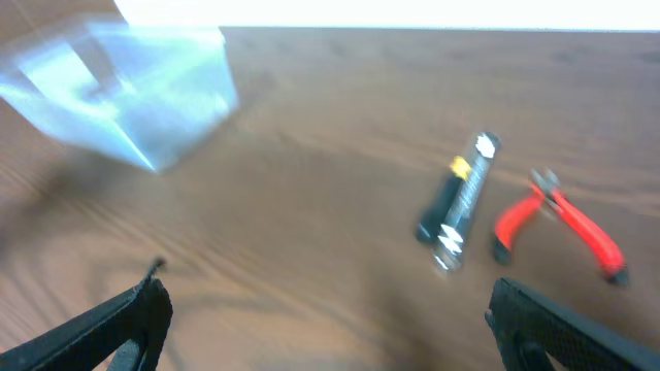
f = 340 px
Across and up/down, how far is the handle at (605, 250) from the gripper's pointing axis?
0.195 m right / 0.068 m down
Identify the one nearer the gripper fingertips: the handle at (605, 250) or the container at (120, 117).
The handle
